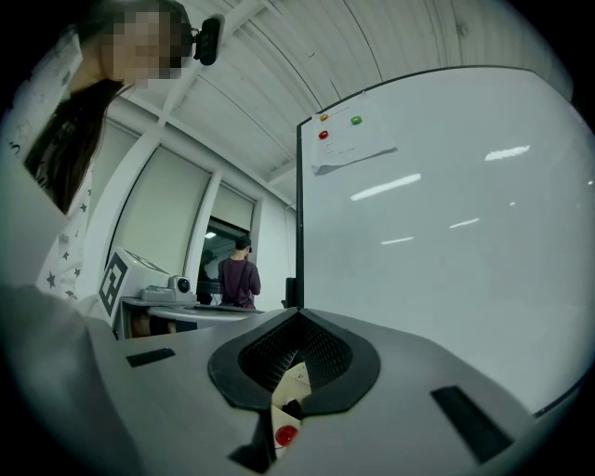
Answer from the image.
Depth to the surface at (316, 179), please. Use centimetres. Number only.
32.0
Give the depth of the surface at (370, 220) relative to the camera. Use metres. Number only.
0.220
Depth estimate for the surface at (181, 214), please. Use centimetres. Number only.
125.2
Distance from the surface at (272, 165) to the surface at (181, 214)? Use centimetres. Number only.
133.3
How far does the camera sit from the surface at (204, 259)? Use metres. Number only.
1.406
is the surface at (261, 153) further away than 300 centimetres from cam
No
